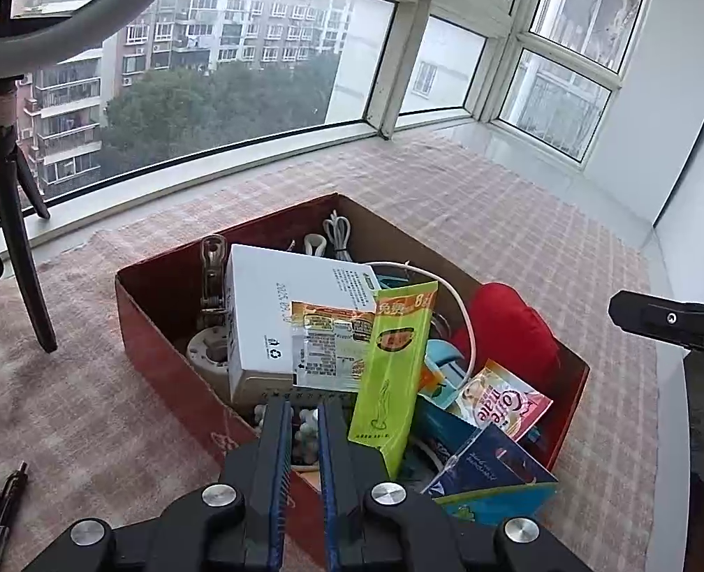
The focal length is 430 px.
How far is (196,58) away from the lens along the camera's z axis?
0.480 meters

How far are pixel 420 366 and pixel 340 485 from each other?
0.520ft

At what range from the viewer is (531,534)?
6.5cm

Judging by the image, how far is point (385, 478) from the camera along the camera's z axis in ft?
0.292

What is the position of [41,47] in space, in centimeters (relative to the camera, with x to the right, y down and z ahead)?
(-19.4, -15.8, 19.1)

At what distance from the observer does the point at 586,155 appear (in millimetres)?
1297

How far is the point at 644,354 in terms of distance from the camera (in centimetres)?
54.8

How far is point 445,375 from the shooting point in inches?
12.09

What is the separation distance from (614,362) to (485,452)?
424mm

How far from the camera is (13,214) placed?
24.6 cm

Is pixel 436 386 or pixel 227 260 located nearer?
pixel 436 386

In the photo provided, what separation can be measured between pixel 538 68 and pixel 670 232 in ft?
2.360

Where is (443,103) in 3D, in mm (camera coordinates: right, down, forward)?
(301, -579, 1265)

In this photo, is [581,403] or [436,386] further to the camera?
[581,403]

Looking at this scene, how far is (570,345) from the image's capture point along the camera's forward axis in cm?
50.5

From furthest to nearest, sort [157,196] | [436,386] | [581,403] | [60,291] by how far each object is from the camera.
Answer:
[157,196] > [581,403] > [60,291] > [436,386]

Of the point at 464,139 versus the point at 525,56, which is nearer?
the point at 464,139

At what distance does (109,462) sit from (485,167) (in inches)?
38.00

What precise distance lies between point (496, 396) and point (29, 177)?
0.430m

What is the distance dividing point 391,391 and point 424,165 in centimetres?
70.3

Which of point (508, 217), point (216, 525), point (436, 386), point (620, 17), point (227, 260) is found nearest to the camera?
point (216, 525)

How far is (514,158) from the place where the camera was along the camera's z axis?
1.158 meters

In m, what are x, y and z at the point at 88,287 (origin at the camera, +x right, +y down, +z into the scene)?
(-0.252, 0.000, 0.357)
